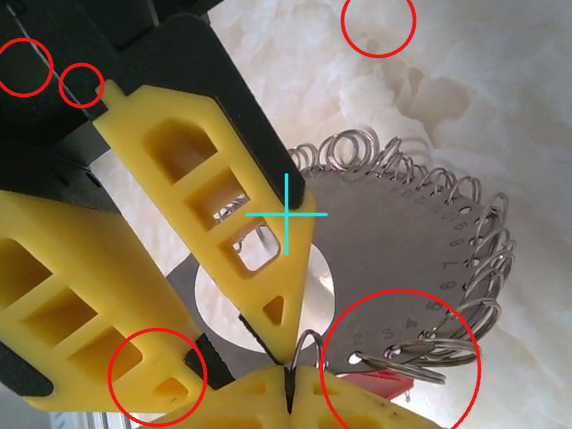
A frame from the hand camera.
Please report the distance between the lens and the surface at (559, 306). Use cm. About 14.9 cm
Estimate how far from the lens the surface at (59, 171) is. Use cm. About 10.5 cm
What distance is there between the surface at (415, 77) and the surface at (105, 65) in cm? About 17.3 cm
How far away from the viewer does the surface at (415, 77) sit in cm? About 21.1 cm
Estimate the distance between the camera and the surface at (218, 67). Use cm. About 7.6 cm
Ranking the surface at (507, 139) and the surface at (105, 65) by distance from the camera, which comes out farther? The surface at (507, 139)
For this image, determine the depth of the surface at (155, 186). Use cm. About 7.6 cm
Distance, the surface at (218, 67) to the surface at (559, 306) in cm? About 14.5 cm
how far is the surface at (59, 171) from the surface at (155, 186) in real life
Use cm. About 4.3 cm
